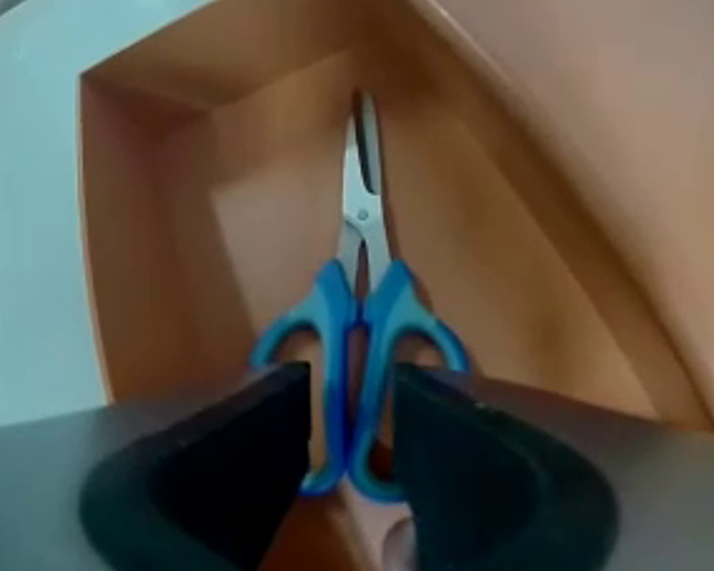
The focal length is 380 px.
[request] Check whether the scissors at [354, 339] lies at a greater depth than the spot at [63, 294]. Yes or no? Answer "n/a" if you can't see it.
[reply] no
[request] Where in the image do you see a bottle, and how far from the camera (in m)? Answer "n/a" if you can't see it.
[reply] n/a
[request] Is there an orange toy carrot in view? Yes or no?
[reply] no
